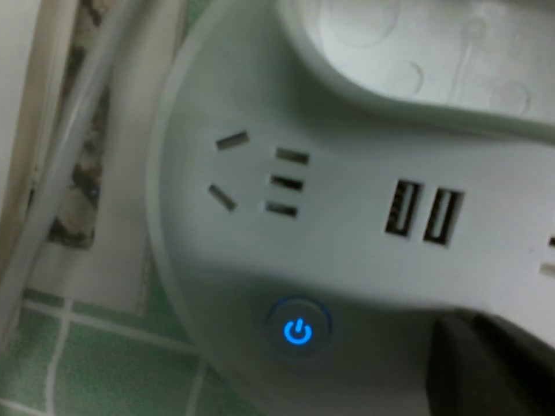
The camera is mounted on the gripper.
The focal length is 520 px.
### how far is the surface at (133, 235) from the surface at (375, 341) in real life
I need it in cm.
Estimated: 7.7 centimeters.

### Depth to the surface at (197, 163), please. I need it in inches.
Looks like 4.9 inches.

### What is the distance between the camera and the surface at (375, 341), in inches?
Looks like 5.0 inches.

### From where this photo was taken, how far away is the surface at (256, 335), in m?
Close to 0.131 meters.

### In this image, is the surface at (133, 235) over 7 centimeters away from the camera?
yep

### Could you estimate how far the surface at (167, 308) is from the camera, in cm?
It's roughly 16.6 centimeters from the lens.

